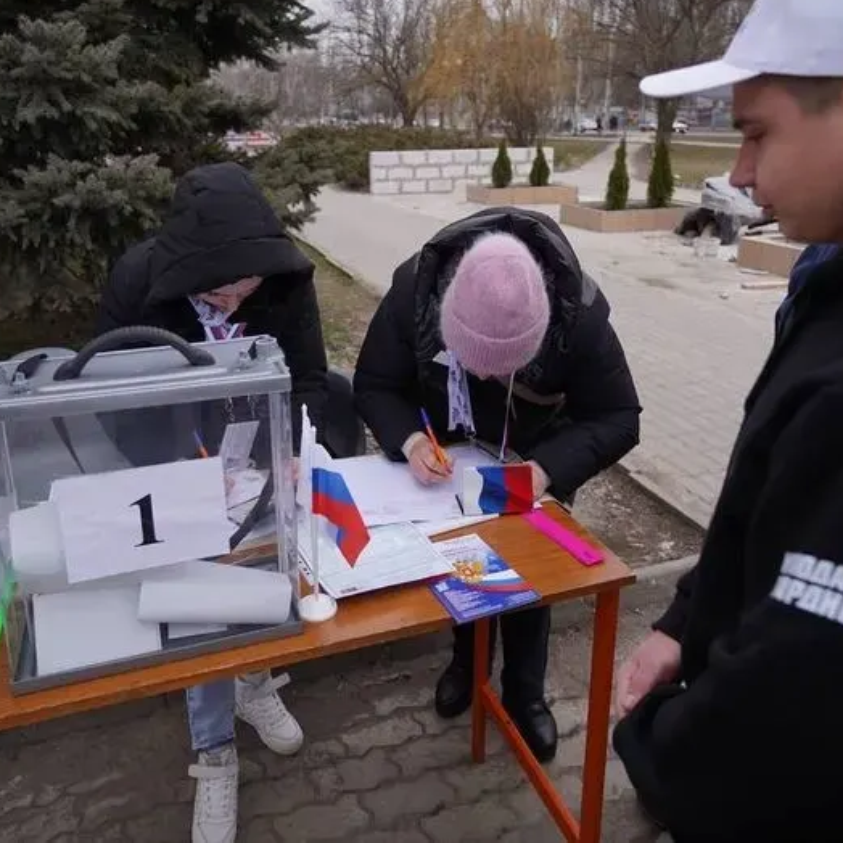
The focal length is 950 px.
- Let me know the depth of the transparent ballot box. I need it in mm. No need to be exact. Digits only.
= 994
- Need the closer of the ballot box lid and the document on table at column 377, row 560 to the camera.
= ballot box lid
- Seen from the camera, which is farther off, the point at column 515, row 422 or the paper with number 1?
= point at column 515, row 422
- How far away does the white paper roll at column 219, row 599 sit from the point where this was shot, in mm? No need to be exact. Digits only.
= 1066
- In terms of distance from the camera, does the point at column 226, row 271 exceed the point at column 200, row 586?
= yep
